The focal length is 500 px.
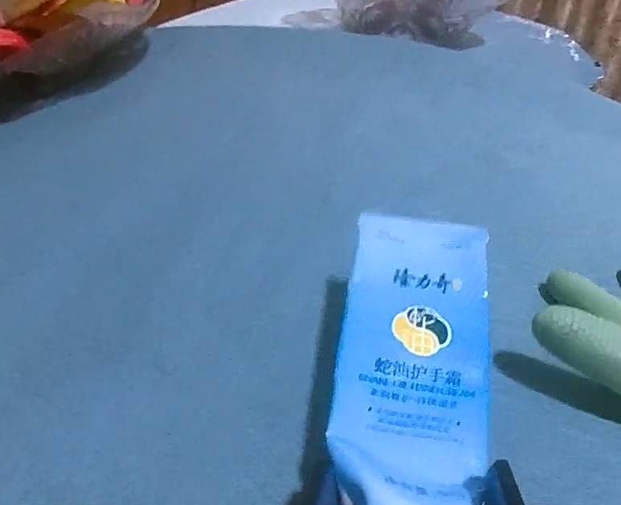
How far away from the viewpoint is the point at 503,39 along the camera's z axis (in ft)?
2.133

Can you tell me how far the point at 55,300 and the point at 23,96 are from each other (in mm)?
340

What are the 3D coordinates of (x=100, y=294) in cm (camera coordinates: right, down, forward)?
(-9.2, 1.4, 20.1)

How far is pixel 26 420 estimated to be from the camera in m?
0.151

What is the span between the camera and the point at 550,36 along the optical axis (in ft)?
2.463

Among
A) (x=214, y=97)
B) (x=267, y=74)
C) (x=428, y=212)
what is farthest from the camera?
(x=267, y=74)

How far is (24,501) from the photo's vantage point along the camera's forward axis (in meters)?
0.127

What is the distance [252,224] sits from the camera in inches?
9.37

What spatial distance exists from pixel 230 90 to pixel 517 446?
339 millimetres

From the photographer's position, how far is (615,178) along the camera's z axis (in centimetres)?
30.2

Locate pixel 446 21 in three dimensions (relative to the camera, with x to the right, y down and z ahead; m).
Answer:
(0.146, -0.284, 0.532)

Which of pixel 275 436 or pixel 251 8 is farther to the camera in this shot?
pixel 251 8

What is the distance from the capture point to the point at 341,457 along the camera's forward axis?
115mm

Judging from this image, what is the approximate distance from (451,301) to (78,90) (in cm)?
42.1

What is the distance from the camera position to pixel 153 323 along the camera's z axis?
187 mm

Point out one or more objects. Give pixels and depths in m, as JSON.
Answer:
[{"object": "blue hand-cream tube", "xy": [411, 393], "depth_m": 0.127}, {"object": "blue table", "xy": [91, 282], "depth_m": 0.207}]

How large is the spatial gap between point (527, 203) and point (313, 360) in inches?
6.56

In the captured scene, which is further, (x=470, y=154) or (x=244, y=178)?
(x=470, y=154)
